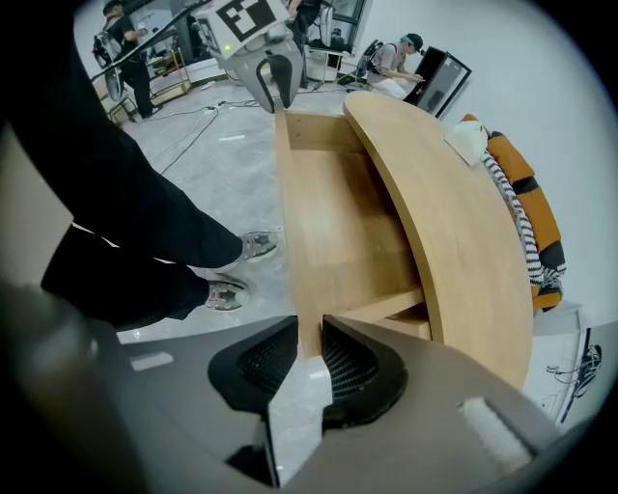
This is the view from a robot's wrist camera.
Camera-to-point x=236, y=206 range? 578 mm
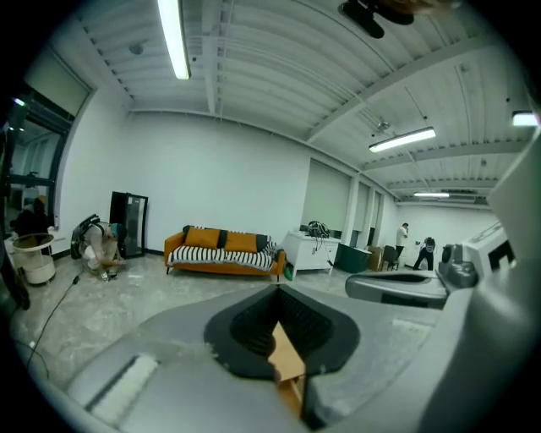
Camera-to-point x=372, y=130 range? 1589 mm
